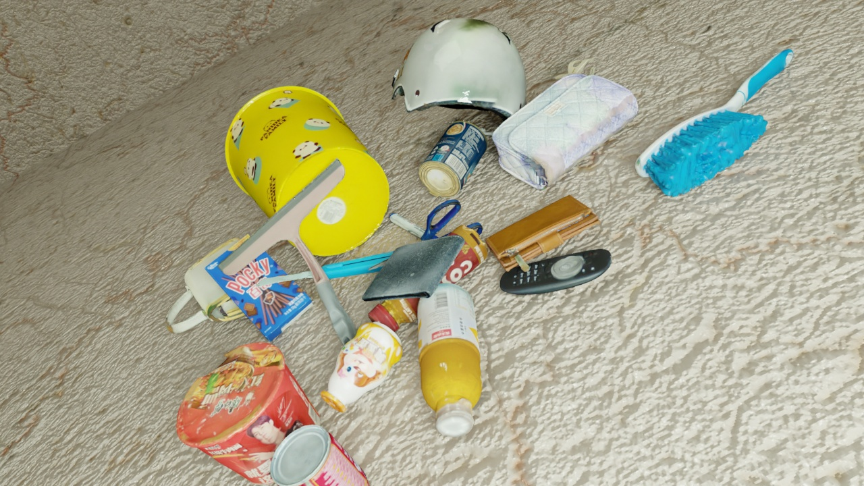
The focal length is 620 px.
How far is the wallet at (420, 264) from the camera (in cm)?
76.8
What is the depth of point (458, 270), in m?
0.777
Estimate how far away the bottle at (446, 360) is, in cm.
68.1
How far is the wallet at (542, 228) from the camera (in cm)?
78.5
